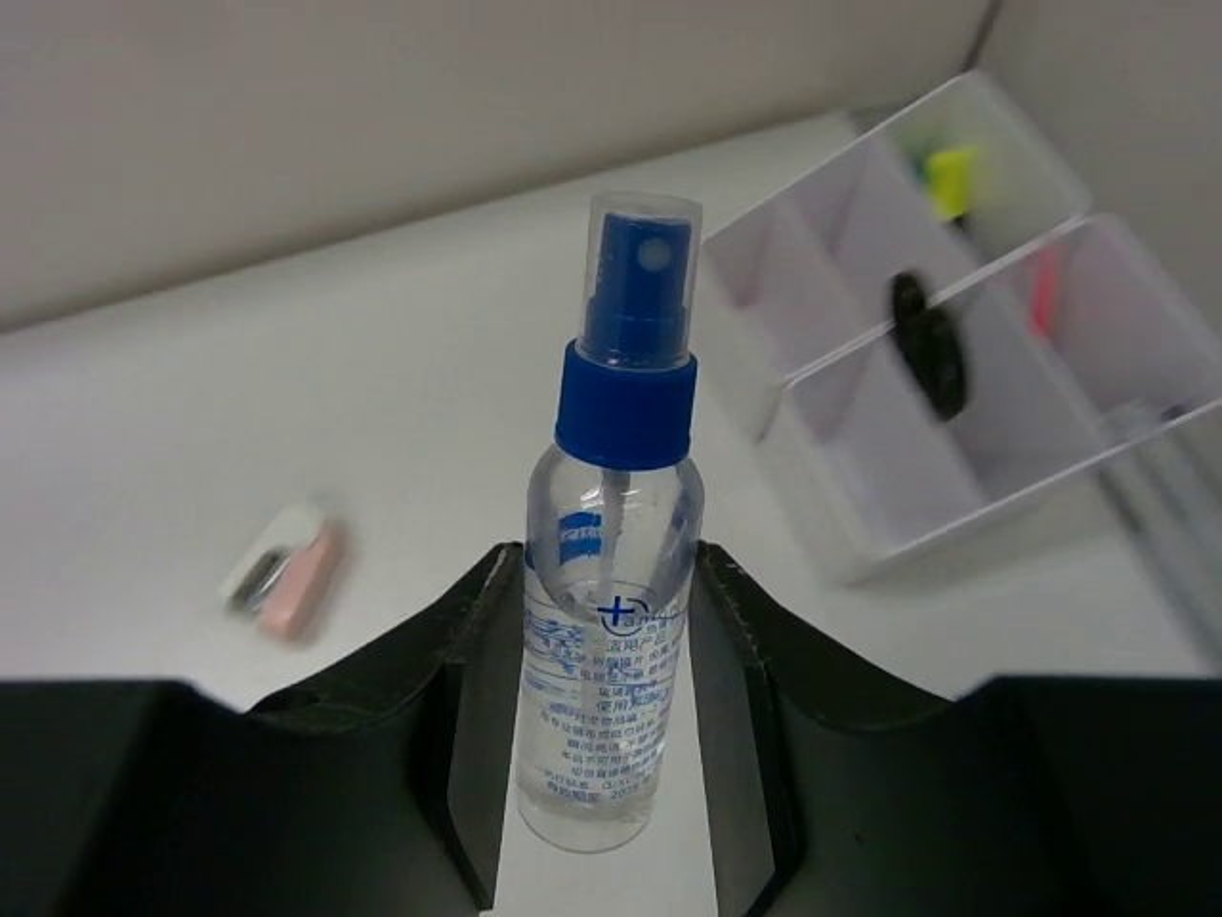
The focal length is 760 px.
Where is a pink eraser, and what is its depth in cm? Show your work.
Pixel: (298, 591)
Edges: (275, 634), (331, 522)
Apparent size = sqrt((331 - 275)^2 + (634 - 522)^2) = 125 px
Physical size: about 6.1 cm
Depth = focal length * physical size / apparent size = 760 * 6.1 / 125 = 37.1 cm
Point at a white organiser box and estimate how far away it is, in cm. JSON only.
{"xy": [884, 482], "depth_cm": 39.9}
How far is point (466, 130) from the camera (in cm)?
45.3
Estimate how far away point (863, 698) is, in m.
0.072
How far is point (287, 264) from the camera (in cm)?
47.9
